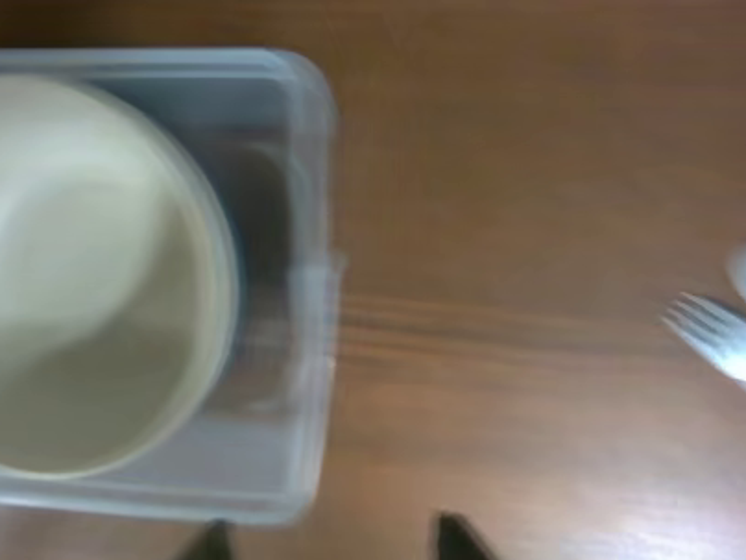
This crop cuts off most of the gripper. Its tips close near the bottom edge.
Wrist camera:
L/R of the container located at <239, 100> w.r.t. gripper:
Left
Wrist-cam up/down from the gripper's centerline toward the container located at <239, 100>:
Up
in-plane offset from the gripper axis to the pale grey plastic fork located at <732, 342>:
Right 210 mm / down 60 mm
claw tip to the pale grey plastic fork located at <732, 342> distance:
298 mm
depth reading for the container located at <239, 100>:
316 mm
